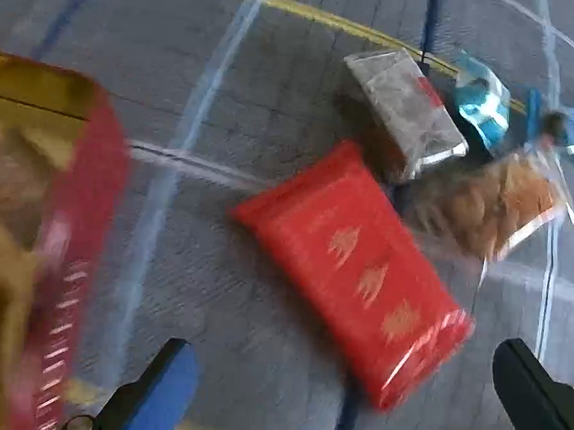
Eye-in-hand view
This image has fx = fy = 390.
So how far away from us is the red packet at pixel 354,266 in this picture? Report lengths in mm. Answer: I'd estimate 158 millimetres.
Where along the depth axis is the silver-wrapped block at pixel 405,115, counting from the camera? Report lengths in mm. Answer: It's roughly 166 millimetres from the lens.
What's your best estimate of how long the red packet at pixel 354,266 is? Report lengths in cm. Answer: Maybe 10.4 centimetres.
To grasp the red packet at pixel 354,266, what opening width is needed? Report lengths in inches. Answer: Something like 2.0 inches.
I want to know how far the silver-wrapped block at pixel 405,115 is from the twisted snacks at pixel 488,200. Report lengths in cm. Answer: ~5.7 centimetres
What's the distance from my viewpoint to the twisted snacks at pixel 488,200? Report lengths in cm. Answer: Roughly 17.9 centimetres.
